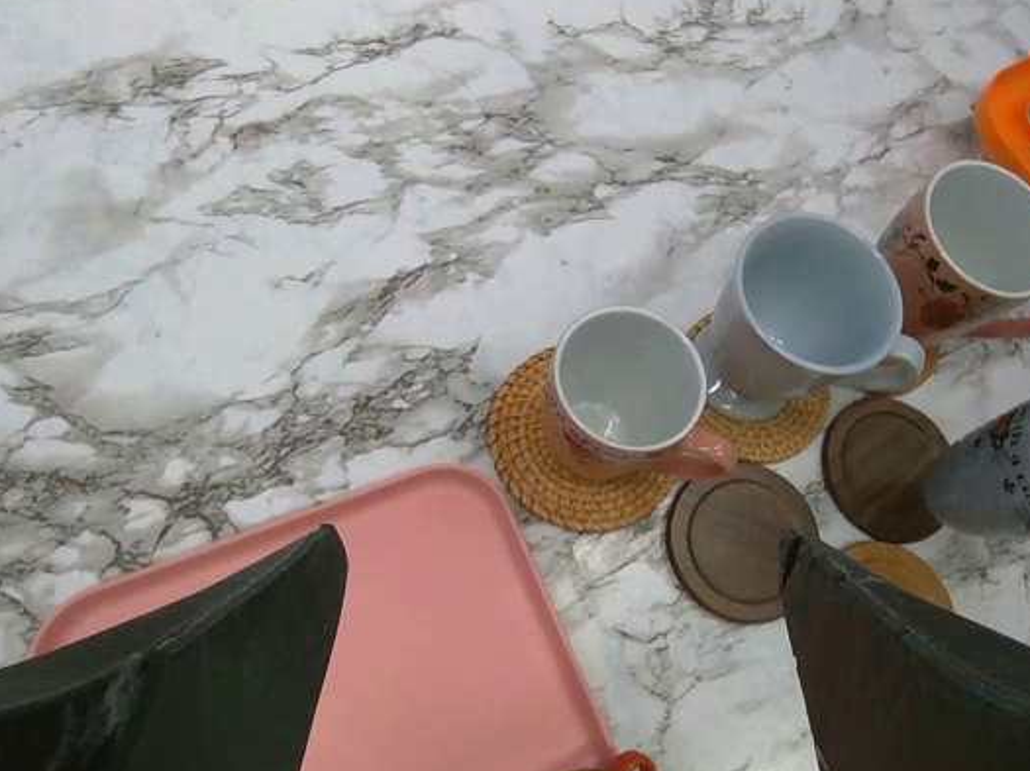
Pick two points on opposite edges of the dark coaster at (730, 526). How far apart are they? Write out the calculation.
Real size ~ 8.7 cm
Edge pixels: (705, 607), (767, 469)
Size in pixels = sqrt((767 - 705)**2 + (607 - 469)**2) = 151 px
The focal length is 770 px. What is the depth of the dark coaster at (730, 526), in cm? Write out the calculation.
Depth = focal length * real size / size in pixels = 770 * 8.7 / 151 = 44.4 cm
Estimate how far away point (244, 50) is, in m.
0.45
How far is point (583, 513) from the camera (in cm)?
40.4
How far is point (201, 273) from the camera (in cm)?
40.2
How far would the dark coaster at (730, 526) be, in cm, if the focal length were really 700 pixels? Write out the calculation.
Depth = focal length * real size / size in pixels = 700 * 8.7 / 151 = 40.3 cm
